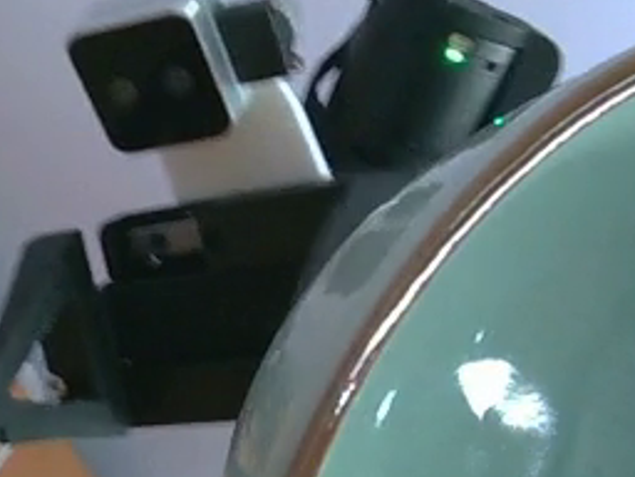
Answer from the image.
Need the farther of the spot at pixel (529,473) and the spot at pixel (271,465) from the camera.
The spot at pixel (529,473)
Work out how far the spot at pixel (130,344) is from the camera's viewpoint. (in cm)
Around 30.6 cm
Is the spot at pixel (616,428) at a shallower depth than the spot at pixel (455,90)? Answer yes or no.
Yes
How far back from the lens is the spot at pixel (365,95)? (in cm)
Around 33.1 cm
What's the range from the camera to the spot at pixel (482,289)? (in cm)
Around 12.9 cm
Can you measure the spot at pixel (529,473) to the spot at pixel (455,90)? (in cm)
Around 19.9 cm
